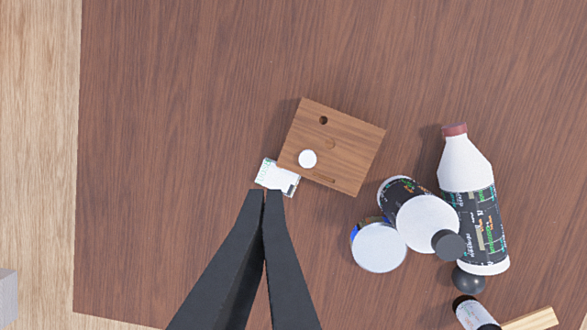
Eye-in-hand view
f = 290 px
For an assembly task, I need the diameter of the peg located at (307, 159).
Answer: 23 mm
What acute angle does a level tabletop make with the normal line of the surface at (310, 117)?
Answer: 90°
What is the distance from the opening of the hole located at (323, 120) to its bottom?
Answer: 10 mm
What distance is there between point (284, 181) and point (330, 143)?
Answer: 96 mm
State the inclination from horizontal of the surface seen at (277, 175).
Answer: 0°
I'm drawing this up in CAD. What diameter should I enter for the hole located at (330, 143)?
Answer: 15 mm
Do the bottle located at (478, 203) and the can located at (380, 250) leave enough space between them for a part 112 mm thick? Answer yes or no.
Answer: No
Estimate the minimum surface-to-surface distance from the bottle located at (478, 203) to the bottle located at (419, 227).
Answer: 21 mm
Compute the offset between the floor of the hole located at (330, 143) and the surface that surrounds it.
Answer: 3 mm
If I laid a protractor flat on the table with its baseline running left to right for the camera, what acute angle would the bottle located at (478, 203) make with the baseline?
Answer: 73°
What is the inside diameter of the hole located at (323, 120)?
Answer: 12 mm
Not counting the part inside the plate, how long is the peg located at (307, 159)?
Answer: 13 mm
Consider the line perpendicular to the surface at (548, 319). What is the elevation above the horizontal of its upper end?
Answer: 90°
